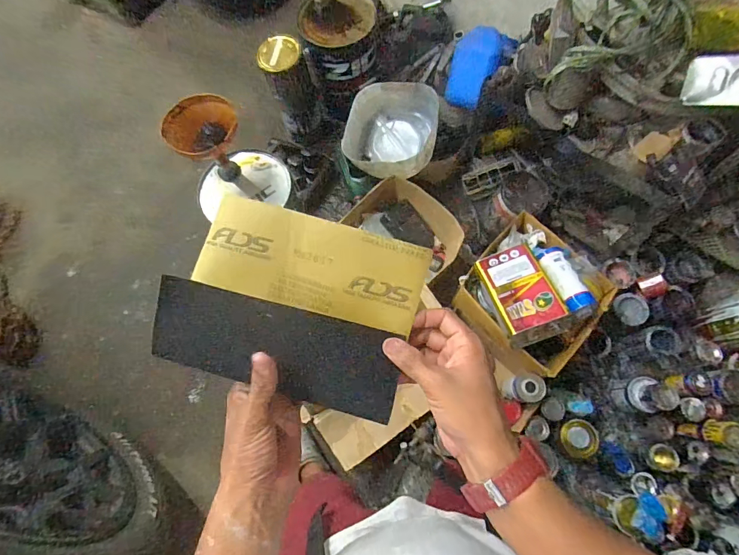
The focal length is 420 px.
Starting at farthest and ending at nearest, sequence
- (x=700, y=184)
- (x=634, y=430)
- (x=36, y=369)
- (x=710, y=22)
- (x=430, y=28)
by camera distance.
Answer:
(x=430, y=28) → (x=36, y=369) → (x=634, y=430) → (x=700, y=184) → (x=710, y=22)

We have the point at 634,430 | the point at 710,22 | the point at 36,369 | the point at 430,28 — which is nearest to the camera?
the point at 710,22

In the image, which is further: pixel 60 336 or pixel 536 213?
pixel 60 336

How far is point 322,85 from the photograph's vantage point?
154.5 cm

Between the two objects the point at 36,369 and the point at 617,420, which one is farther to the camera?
the point at 36,369

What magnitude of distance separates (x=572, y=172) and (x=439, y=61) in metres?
0.648

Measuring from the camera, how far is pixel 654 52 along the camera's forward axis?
1.099 metres

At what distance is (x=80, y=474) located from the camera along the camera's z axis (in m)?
1.027

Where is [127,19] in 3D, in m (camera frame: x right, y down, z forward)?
(-1.128, -1.201, 1.931)

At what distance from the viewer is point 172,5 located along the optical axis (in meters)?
1.918

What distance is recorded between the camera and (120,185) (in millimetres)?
1673

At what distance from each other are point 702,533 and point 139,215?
2.208m

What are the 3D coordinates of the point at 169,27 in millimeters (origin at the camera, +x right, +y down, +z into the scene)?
(-924, -1153, 1917)

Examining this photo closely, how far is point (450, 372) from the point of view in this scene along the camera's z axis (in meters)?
0.372

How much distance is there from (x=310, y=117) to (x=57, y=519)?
1.410 m

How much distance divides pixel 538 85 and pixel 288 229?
107.2 cm

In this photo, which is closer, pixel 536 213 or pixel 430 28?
pixel 536 213

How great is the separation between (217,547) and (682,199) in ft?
4.546

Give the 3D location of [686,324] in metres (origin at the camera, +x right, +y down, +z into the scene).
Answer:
(1.003, 0.148, 1.313)

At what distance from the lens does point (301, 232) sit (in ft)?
1.403

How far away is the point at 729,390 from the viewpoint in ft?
4.171

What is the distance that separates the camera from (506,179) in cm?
141.3

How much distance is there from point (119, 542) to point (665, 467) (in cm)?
142.7
